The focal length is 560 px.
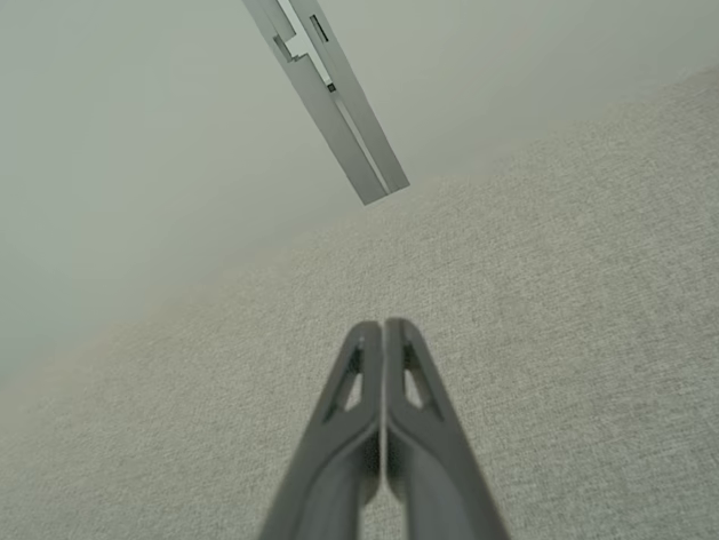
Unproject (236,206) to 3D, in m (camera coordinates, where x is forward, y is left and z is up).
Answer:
(0.871, 0.189, 0.096)

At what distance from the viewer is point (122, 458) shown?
1.168 ft

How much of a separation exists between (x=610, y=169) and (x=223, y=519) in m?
0.291

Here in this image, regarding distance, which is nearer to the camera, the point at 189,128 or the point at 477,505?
the point at 477,505

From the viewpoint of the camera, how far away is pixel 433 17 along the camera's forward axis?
697mm

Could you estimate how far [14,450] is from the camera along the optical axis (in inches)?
18.07

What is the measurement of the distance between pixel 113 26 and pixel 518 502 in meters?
0.770

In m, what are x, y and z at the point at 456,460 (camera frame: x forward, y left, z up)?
(0.071, -0.012, -0.024)

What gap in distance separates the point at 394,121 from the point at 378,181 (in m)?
0.092

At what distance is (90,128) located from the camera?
821 millimetres

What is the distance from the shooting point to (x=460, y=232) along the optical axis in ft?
1.197

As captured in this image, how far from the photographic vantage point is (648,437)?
19.7 centimetres

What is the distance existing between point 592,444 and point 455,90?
2.018 feet

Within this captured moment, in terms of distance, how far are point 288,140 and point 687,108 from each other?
54.8cm

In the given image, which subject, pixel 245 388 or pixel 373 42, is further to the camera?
pixel 373 42

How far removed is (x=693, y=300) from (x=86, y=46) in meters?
0.790

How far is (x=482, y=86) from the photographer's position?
2.415 feet

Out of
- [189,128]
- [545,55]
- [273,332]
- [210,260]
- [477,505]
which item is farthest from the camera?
[210,260]

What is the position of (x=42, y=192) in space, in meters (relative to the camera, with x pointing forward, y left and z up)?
(0.888, 0.497, 0.121)

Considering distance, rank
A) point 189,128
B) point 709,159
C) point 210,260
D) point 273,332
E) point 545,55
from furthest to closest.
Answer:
point 210,260, point 189,128, point 545,55, point 273,332, point 709,159

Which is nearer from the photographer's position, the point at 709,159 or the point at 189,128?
the point at 709,159

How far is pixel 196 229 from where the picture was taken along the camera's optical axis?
35.49 inches

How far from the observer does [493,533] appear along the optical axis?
62 mm
